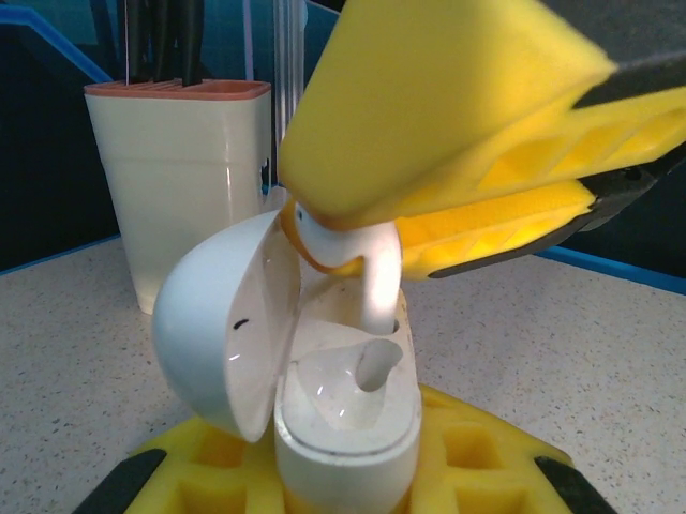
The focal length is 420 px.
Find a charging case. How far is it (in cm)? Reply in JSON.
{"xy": [253, 350], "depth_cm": 5.5}
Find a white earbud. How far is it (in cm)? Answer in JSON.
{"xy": [375, 243], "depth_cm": 6.7}
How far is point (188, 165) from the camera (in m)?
0.323
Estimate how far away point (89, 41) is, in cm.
49.3
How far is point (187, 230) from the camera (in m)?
0.350
